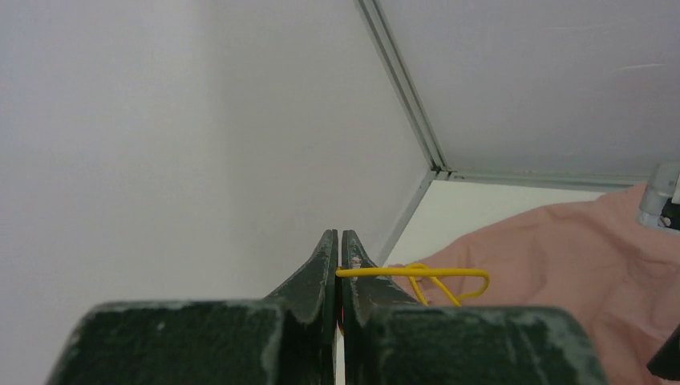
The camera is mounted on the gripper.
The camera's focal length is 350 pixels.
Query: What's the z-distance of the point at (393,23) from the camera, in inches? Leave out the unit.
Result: 24.3
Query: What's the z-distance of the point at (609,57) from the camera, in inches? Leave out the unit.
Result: 18.6
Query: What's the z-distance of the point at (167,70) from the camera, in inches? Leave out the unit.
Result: 15.7
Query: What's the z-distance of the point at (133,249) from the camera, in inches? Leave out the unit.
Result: 15.1
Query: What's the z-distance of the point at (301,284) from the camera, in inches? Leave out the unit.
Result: 3.4
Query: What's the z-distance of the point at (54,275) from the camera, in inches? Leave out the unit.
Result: 13.3
